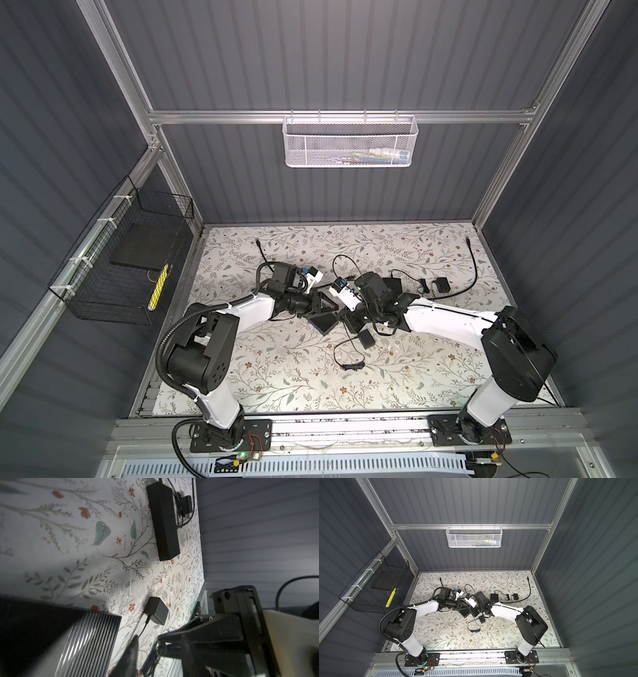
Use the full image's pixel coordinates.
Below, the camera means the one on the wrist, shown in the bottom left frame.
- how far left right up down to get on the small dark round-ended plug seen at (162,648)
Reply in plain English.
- 4 mm right and 18 mm down, then it's aligned.
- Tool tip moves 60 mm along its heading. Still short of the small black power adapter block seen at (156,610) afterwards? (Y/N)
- Y
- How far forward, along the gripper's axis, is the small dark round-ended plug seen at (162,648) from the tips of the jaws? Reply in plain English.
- 7 mm along the approach axis.
